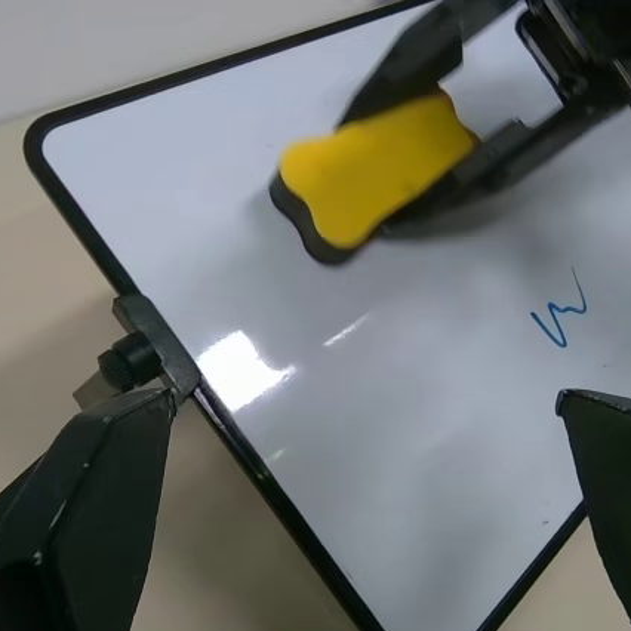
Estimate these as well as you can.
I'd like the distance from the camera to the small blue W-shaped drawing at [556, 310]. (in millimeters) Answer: approx. 223 mm
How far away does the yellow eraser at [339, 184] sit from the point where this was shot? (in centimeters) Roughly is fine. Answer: approx. 18 cm
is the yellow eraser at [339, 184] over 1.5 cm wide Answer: yes
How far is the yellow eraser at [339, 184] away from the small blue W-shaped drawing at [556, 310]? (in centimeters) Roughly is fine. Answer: approx. 10 cm
